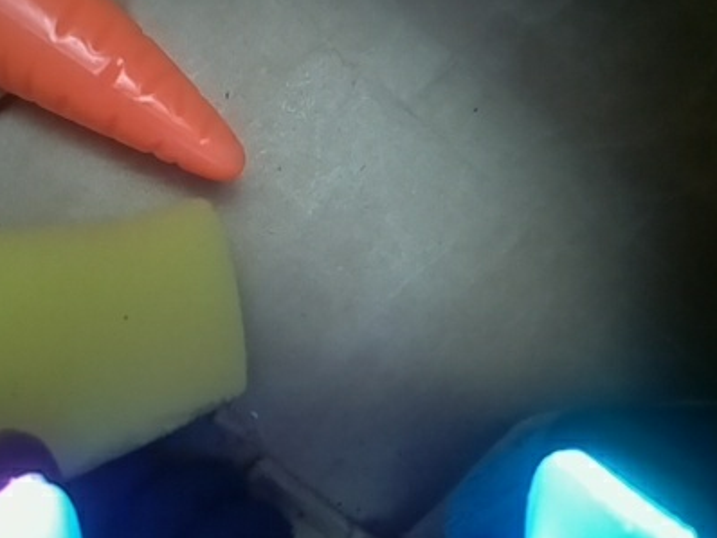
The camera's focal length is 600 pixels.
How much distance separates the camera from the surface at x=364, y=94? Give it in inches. I'd estimate 4.1 in.
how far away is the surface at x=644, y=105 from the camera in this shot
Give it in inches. The surface at x=644, y=105 sits about 4.0 in away.
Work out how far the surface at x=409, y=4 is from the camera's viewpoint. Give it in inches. The surface at x=409, y=4 sits about 4.0 in away.
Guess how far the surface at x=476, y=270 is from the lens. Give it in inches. Maybe 4.3 in.
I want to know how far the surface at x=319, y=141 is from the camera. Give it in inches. That's 4.0 in.
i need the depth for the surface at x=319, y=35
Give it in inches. I'd estimate 4.0 in.
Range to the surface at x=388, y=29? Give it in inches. About 4.0 in.
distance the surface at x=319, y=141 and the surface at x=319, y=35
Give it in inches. roughly 0.7 in
